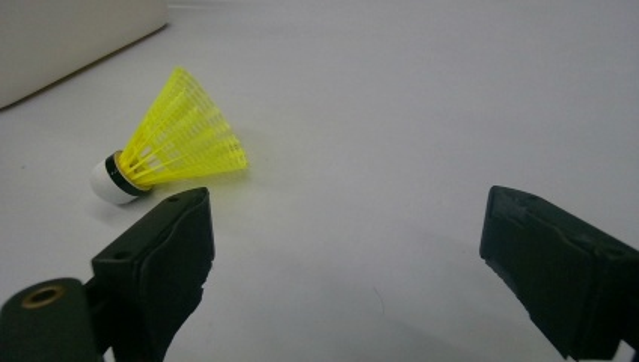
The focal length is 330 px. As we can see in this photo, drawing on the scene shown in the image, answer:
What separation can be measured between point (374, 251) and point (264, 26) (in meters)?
0.320

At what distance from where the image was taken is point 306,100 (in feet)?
0.814

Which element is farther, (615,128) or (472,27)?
(472,27)

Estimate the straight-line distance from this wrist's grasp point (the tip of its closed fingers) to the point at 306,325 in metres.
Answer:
0.055

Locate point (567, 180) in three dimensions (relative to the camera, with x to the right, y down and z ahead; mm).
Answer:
(126, 0, 165)

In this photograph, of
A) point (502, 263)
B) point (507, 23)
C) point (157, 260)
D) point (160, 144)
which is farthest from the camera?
point (507, 23)

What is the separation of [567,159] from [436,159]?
68 mm

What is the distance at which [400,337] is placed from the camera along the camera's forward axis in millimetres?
122

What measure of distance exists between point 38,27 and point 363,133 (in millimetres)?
314

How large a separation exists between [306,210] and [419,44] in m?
0.209

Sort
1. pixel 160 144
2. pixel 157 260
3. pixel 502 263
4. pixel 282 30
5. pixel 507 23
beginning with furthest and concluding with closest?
pixel 282 30 > pixel 507 23 > pixel 160 144 > pixel 502 263 > pixel 157 260

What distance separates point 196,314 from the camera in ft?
0.449

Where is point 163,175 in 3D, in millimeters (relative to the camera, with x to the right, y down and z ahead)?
(-83, -3, 176)

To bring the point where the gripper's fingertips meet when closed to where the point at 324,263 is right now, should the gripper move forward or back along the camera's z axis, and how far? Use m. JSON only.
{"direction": "forward", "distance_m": 0.035}

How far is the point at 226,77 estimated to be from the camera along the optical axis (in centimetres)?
29.2

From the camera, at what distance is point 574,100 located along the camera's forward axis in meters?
0.211

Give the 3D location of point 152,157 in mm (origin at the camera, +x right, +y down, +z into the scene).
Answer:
(-88, -12, 174)

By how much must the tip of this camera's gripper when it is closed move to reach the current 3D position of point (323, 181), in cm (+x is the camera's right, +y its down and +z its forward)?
(-0.6, -0.6, 7.2)

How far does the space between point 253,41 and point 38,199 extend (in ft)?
0.778

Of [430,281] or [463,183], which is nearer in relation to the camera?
[430,281]

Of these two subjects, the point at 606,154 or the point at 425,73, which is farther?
the point at 425,73

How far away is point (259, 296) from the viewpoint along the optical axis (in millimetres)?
140

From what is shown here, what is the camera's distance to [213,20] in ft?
1.350

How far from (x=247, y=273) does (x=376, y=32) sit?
0.894ft

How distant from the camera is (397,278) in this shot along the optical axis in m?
0.138

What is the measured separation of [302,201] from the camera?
0.577 feet

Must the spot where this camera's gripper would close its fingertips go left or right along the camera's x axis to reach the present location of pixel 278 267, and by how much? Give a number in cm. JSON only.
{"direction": "left", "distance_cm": 2.7}
